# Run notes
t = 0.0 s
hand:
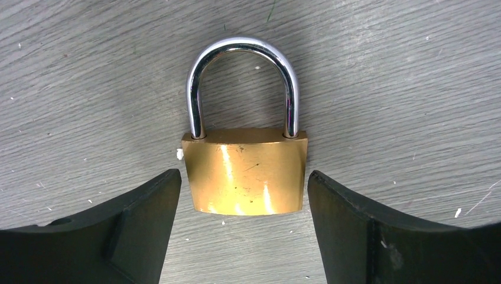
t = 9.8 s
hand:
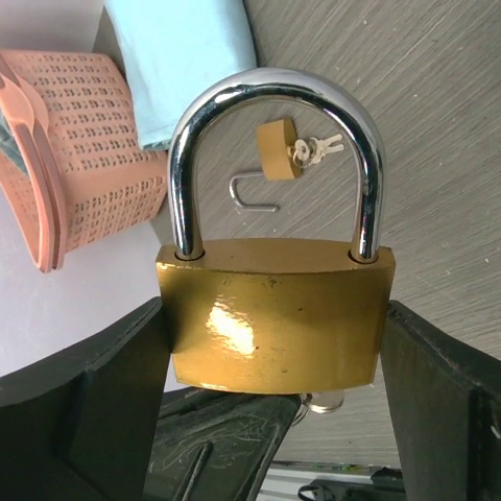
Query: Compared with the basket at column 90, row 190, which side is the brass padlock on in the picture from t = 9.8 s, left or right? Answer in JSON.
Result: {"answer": "right"}
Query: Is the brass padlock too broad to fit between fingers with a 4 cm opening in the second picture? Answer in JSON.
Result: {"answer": true}
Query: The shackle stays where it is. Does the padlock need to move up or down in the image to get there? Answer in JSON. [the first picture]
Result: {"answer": "up"}
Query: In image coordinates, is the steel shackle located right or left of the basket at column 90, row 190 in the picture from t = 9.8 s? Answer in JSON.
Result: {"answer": "right"}
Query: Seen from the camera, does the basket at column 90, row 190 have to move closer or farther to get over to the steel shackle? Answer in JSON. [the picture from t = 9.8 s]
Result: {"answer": "closer"}
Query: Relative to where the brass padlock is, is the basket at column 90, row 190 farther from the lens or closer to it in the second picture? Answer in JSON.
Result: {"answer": "farther"}
